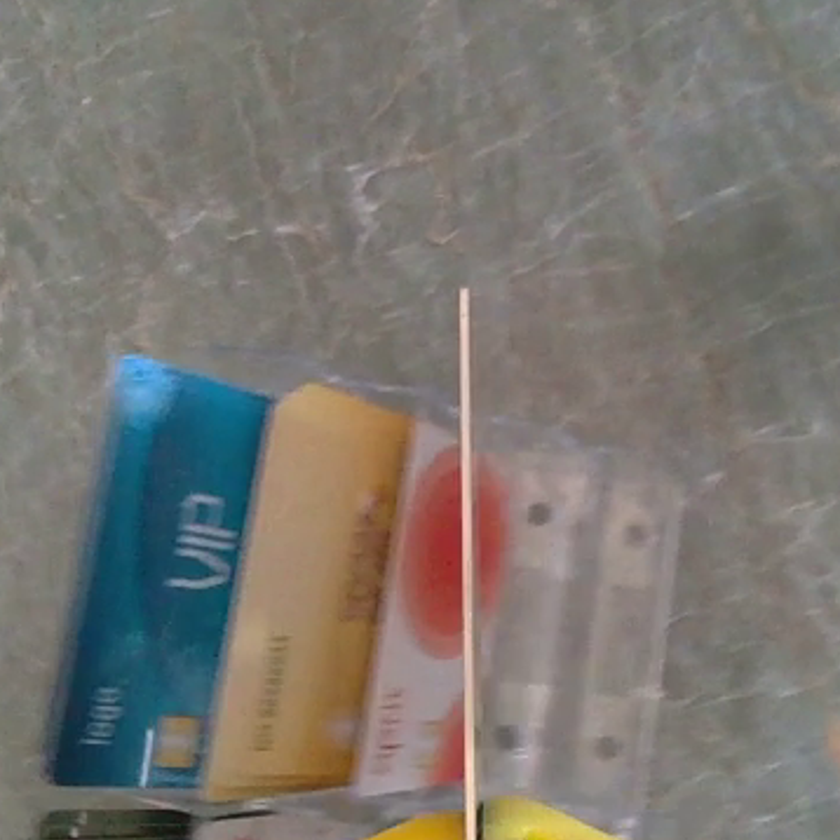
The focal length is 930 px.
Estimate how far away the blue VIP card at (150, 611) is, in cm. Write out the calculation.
True size ~ 8.8 cm
Edges: (117, 785), (195, 375)
Size in the image = sqrt((195 - 117)**2 + (785 - 375)**2) = 417 px
Distance from the camera = focal length * true size / size in the image = 930 * 8.8 / 417 = 19.6 cm
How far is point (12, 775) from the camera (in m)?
0.32
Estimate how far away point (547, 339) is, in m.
0.29
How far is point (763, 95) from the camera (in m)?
0.28
